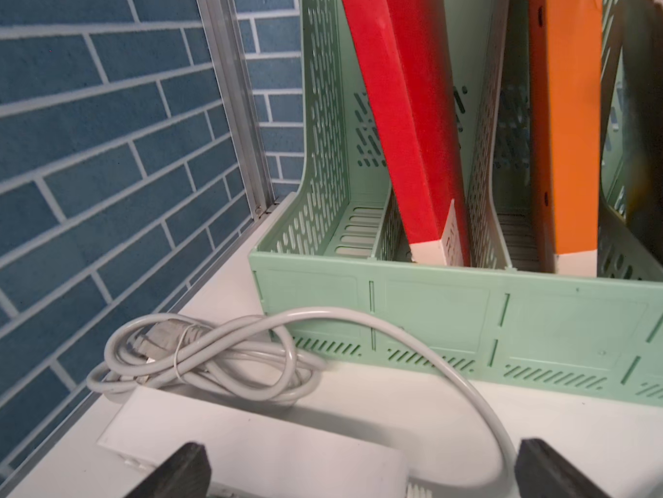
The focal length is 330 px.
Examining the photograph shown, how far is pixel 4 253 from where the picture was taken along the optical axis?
259 millimetres

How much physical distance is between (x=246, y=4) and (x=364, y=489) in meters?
0.484

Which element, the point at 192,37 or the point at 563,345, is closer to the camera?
the point at 563,345

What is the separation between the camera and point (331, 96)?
35.1cm

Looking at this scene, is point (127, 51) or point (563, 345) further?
point (127, 51)

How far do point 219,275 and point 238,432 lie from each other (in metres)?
0.220

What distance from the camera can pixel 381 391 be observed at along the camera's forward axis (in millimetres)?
215

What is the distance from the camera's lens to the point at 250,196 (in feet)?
1.734

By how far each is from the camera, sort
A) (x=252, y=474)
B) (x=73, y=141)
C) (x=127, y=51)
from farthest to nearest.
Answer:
(x=127, y=51), (x=73, y=141), (x=252, y=474)

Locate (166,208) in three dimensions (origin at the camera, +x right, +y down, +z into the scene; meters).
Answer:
(-0.182, -0.043, 0.389)

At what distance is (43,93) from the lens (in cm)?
27.3

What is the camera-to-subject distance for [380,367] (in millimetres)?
230

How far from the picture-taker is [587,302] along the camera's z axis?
0.532 feet

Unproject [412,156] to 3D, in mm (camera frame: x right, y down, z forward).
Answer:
(44, -46, 170)

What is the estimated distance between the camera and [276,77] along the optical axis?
45.2 centimetres

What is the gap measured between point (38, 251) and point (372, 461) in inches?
11.48

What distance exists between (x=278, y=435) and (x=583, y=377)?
0.183 meters
